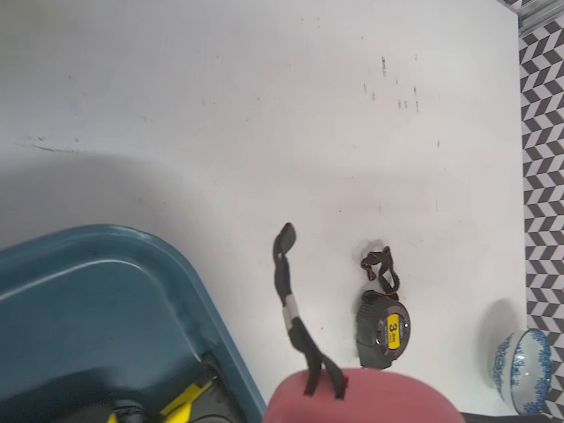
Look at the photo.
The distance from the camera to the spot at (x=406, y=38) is 449 mm.
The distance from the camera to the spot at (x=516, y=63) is 596 mm.
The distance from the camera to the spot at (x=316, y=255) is 353 mm.
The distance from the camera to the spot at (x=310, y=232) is 352 mm.
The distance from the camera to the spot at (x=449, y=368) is 435 mm.
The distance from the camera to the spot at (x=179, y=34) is 316 mm.
